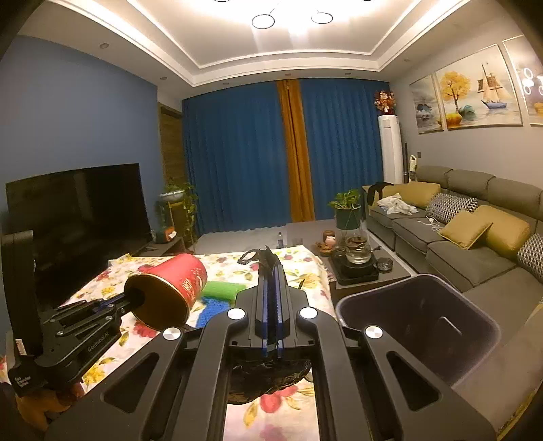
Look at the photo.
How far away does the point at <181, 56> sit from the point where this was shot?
The depth is 72.7 in.
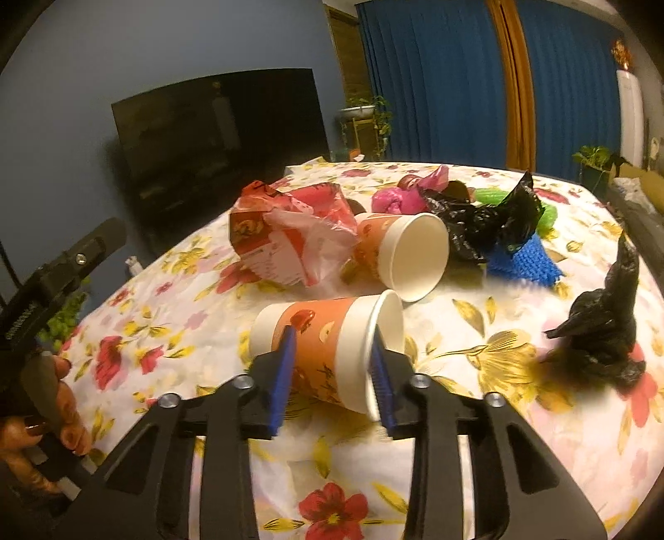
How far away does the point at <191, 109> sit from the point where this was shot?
The depth is 35.8 in.
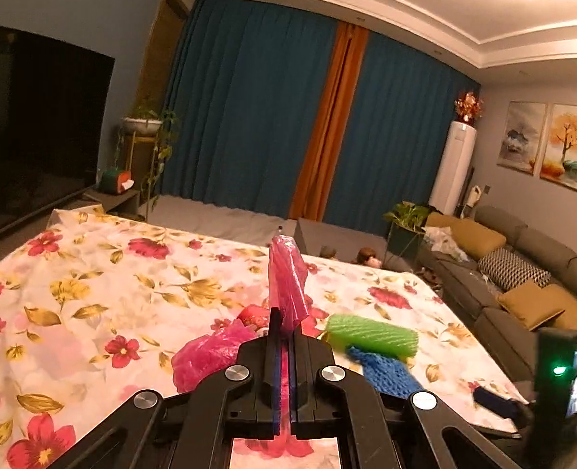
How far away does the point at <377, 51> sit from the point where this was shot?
The depth is 108.5 in.
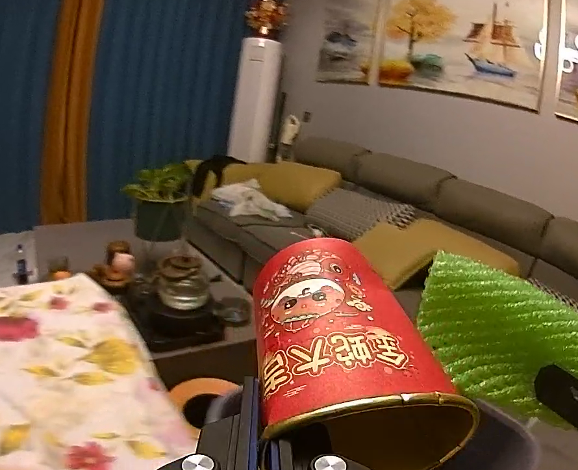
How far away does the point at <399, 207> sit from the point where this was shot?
The depth is 82.8 in.
